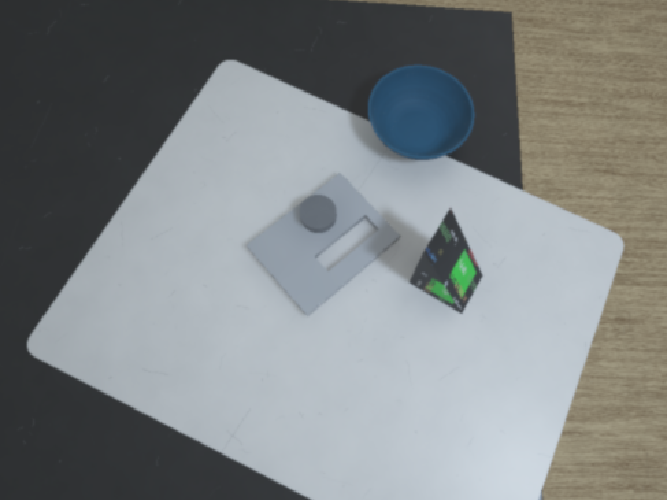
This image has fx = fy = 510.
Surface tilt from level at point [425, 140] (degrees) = 1
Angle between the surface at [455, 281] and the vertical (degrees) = 31
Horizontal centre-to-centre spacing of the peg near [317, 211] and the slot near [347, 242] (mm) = 49
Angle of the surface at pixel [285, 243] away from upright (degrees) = 90
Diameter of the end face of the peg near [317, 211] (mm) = 44
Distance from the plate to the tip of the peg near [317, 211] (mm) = 15
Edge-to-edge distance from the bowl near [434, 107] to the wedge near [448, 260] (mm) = 95
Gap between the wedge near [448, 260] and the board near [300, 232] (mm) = 37
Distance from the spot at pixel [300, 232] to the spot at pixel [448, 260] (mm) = 185
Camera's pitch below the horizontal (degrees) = 72
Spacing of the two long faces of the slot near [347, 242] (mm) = 25
